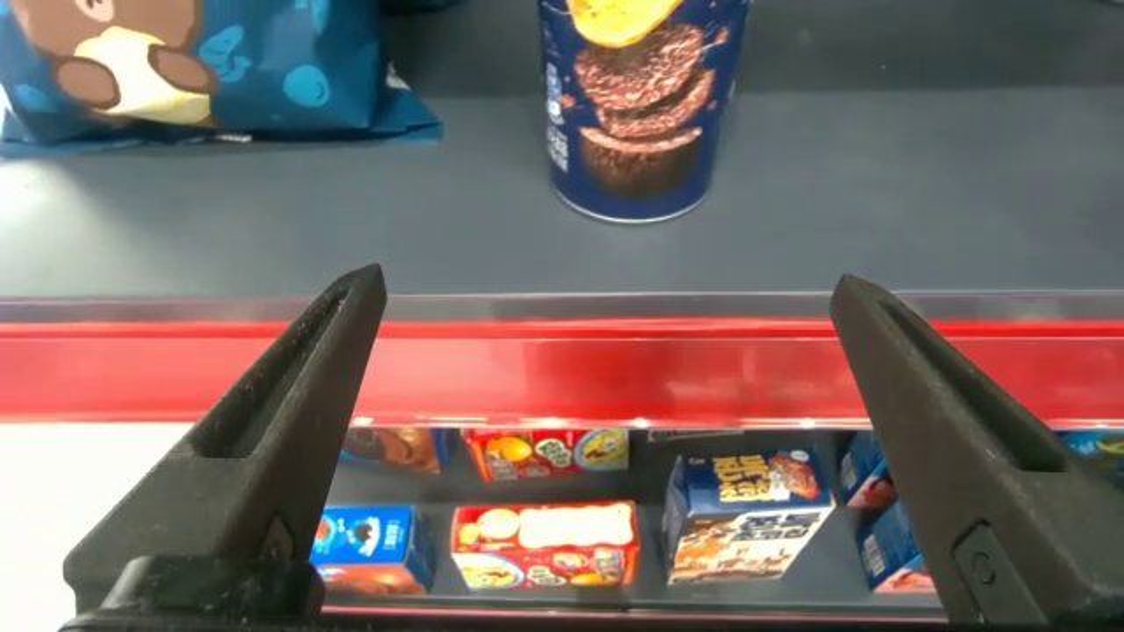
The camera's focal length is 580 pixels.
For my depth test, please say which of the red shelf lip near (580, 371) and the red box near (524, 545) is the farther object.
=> The red box.
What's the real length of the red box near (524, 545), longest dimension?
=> 0.148 meters.
